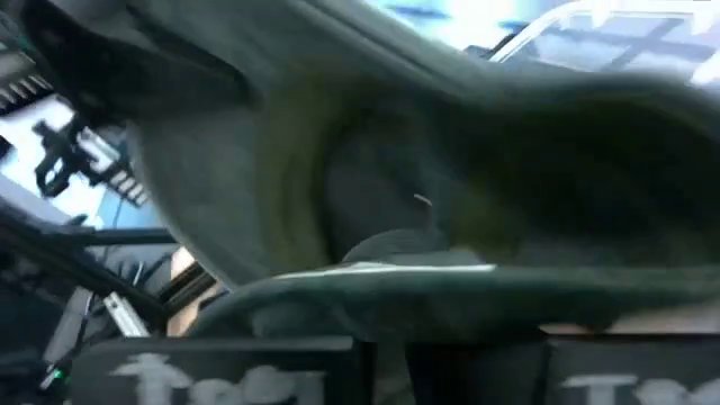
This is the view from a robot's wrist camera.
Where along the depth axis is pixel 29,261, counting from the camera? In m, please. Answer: 0.504 meters
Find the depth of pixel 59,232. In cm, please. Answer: 51.9 centimeters
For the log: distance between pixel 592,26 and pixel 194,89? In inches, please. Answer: 15.7 inches
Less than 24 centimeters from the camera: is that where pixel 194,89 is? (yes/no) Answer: Yes
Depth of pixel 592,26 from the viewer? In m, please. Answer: 0.364 meters
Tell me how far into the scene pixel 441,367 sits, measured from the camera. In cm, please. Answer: 6.9 centimeters
